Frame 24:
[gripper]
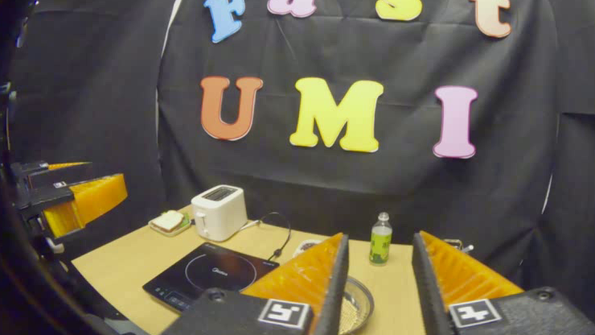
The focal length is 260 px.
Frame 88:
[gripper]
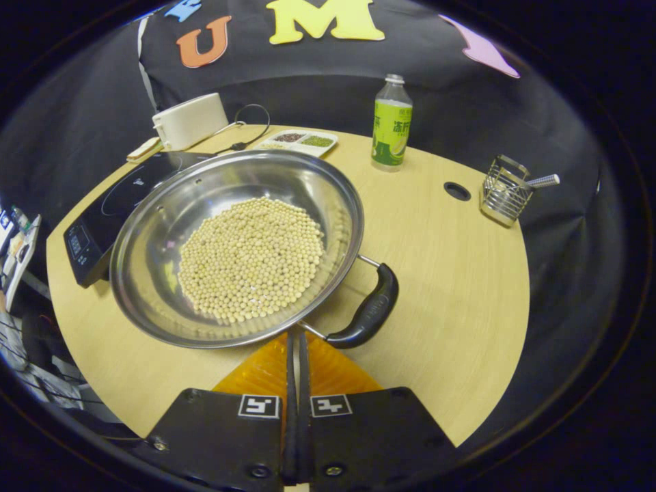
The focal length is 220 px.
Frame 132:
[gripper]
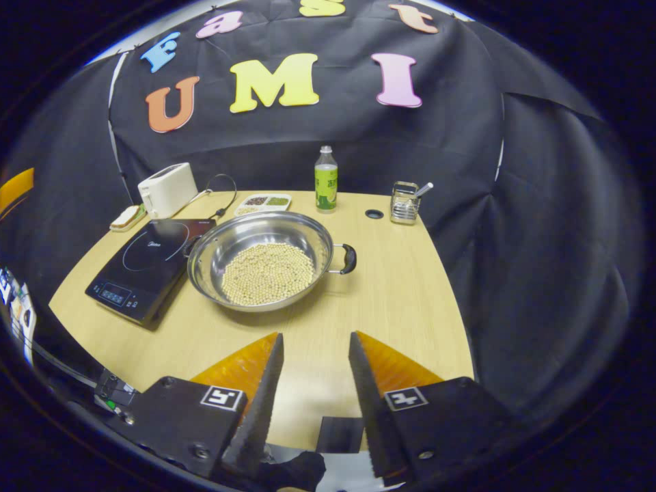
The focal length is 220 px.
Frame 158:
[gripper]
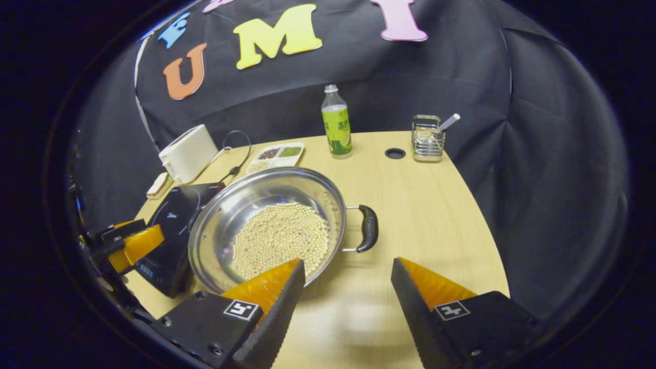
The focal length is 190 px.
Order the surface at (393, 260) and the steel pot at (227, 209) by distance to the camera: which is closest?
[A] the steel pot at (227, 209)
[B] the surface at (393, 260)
B

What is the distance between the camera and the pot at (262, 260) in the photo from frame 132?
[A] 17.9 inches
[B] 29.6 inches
A

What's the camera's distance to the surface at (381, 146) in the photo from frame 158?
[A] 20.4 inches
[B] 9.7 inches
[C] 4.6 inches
A

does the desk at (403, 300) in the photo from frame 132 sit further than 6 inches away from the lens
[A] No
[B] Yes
B

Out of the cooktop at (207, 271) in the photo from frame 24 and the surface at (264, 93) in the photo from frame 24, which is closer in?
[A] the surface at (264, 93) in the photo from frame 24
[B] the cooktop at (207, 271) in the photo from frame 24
B

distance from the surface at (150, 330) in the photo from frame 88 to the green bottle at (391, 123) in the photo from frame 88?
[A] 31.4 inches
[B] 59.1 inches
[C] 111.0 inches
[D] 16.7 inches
D

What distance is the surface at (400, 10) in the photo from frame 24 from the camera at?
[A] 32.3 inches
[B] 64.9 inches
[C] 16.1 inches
A

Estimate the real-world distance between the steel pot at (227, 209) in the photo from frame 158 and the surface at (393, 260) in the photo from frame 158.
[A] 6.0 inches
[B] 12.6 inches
B

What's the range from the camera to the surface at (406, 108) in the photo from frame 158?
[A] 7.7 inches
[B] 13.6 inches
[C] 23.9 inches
C

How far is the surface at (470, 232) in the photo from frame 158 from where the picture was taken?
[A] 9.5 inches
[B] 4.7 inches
A

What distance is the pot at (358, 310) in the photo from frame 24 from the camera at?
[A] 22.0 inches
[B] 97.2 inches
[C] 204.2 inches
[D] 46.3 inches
A

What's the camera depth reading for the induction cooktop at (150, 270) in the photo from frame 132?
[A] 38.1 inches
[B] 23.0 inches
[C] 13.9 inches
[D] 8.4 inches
C

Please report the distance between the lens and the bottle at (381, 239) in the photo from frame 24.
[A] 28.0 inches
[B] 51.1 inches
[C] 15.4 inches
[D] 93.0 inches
A

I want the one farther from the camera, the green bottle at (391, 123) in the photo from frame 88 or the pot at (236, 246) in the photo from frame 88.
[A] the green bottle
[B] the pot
A

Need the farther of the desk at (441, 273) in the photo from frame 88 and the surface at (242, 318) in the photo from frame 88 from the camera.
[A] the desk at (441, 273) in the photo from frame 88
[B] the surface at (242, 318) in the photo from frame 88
A

